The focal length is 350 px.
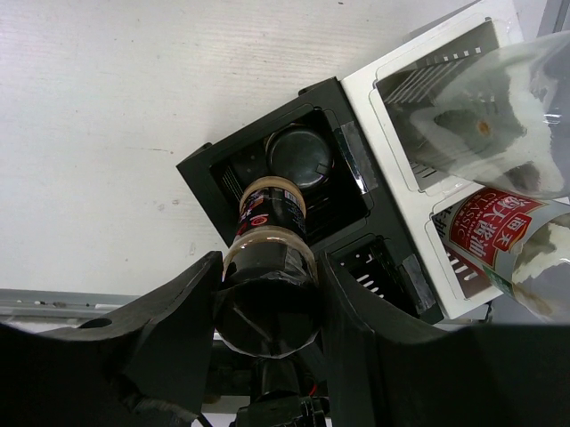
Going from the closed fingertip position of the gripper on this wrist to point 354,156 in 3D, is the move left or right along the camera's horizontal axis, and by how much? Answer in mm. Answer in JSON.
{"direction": "right", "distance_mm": 49}

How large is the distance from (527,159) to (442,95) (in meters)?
0.066

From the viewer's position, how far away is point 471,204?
0.235 metres

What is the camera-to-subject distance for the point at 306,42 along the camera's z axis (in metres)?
0.308

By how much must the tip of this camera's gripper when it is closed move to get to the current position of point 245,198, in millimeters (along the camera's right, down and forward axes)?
(-16, -28, 49)

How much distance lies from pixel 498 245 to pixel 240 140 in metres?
0.162

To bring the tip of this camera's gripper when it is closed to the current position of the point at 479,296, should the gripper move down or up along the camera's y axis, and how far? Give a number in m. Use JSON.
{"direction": "down", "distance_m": 0.040}

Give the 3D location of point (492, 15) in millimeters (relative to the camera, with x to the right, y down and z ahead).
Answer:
(117, -115, 195)

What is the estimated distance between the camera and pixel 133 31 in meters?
0.293

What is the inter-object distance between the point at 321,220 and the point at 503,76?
0.131m

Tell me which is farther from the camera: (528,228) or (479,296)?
(479,296)

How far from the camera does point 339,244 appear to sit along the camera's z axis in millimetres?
228

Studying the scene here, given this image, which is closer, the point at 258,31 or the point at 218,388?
the point at 258,31

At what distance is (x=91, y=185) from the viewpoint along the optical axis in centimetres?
32.9

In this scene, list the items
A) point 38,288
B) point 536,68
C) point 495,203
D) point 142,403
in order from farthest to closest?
point 38,288 → point 495,203 → point 536,68 → point 142,403

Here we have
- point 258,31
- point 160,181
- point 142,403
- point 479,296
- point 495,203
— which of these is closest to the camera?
point 142,403

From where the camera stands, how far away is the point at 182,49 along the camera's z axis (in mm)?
301

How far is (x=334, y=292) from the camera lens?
0.331 feet

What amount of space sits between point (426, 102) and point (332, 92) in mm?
52

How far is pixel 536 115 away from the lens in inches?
4.83

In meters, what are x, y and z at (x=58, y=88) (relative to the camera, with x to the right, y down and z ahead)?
(-0.198, -0.114, 0.301)

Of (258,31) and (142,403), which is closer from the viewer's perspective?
(142,403)

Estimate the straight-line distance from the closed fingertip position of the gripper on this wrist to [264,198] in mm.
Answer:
42

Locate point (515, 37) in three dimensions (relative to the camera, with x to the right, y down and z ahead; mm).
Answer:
(133, -105, 199)

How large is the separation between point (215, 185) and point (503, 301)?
0.398 m

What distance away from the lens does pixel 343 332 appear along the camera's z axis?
0.283ft

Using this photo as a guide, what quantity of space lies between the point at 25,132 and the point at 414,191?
33.3cm
